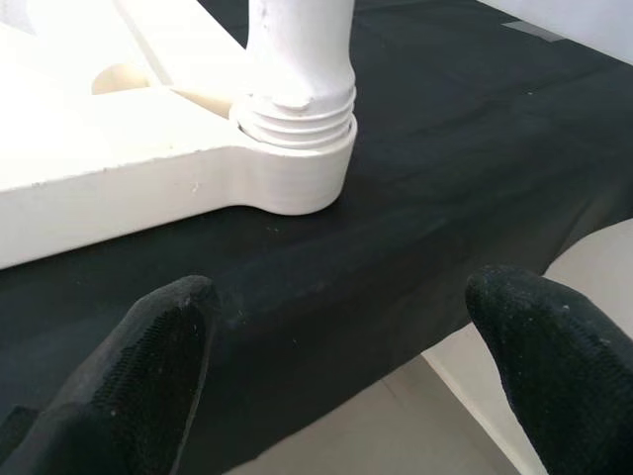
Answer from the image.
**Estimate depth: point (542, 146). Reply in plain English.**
The distance between the camera and point (542, 146) comes out to 285 mm.

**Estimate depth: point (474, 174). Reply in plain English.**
The distance between the camera and point (474, 174) comes out to 251 mm.

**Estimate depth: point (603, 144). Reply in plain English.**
The distance between the camera and point (603, 144) comes out to 301 mm.

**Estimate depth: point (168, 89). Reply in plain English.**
The distance between the camera and point (168, 89) comes out to 196 mm.

